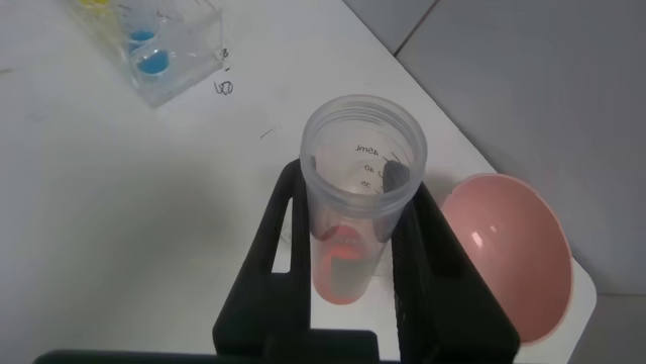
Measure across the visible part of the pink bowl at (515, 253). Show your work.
Actual size ≈ 14.4 cm
Edges: (475, 176), (561, 317)
Size in the image = sqrt((561 - 475)^2 + (317 - 176)^2) = 165 px
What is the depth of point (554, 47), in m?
0.28
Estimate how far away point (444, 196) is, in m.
0.37
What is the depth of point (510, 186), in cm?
31.6
